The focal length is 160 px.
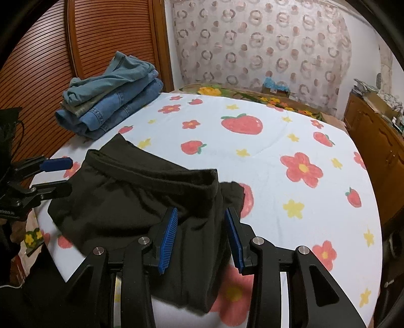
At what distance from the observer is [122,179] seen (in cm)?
16.1

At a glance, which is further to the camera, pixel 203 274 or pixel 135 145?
pixel 135 145

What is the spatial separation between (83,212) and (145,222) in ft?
0.26

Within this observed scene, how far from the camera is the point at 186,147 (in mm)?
228

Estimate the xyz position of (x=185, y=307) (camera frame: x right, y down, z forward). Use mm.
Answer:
(-10, 100, 88)

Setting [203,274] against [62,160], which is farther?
[62,160]

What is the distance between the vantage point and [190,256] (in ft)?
0.35

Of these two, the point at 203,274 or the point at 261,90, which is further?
the point at 261,90

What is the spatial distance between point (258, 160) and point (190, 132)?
11.8 centimetres

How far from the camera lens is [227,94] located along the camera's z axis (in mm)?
1069

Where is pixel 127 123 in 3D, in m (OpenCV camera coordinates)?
(-0.152, -0.109, 0.306)

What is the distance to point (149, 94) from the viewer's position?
35.1 cm

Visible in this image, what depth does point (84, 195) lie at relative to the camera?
0.14 m

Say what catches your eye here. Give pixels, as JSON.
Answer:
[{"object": "slatted wooden door", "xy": [50, 63]}]

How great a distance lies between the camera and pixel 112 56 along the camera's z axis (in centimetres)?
63.3

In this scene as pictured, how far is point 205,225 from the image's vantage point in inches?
4.88

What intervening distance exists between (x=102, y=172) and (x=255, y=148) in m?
0.20

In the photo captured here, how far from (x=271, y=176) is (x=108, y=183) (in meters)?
0.19
